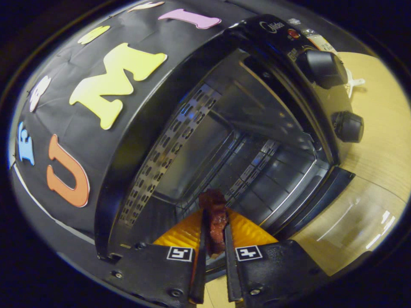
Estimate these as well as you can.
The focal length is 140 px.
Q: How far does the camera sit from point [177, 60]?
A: 14.8 in
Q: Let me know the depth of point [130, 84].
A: 14.4 in
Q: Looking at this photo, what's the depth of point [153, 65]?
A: 14.4 in
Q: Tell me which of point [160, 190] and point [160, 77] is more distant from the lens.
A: point [160, 77]
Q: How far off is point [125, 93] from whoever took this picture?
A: 14.6 in
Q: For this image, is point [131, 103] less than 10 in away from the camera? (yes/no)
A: no
